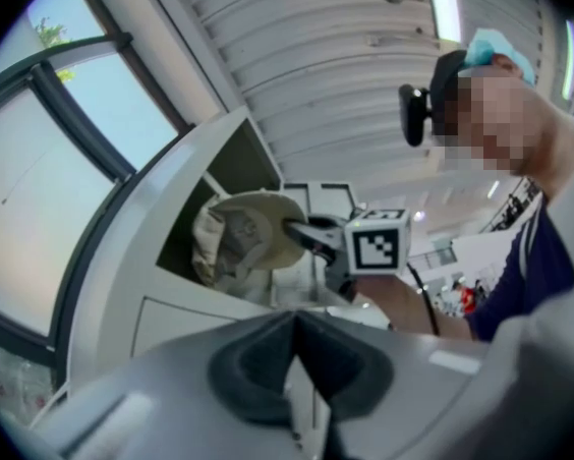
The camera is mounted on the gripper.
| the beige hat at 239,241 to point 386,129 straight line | 1.75 meters |
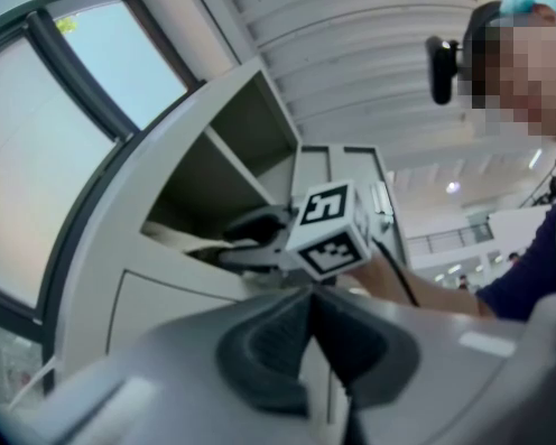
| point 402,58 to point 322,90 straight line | 0.72 meters |
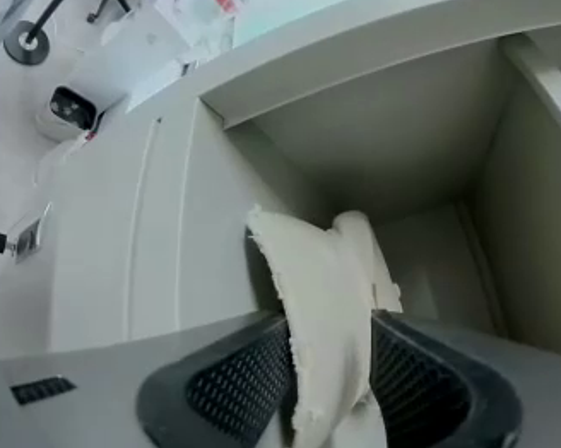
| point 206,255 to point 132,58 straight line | 1.44 meters |
